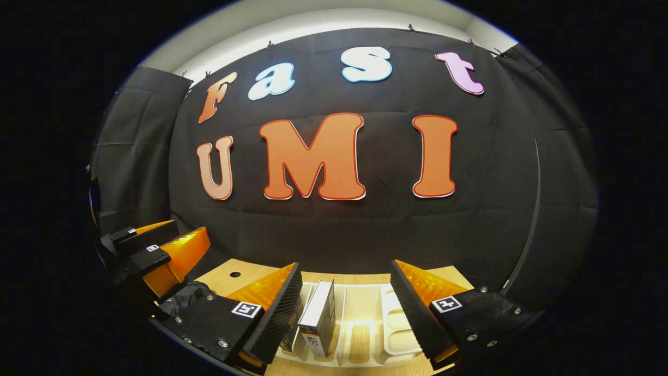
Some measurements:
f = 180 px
Q: Quick one: depth of the point at (439, 304) (mm)?
A: About 58 millimeters
Q: How much more distant than the white-edged book near (319, 318) is the point at (221, 92) (mm)?
A: About 388 millimeters
Q: Quick sanity check: the point at (305, 138) more than 250 millimeters out from the camera?
A: Yes
Q: Which one's nearer, the point at (245, 136) or the point at (339, 126)?
A: The point at (339, 126)
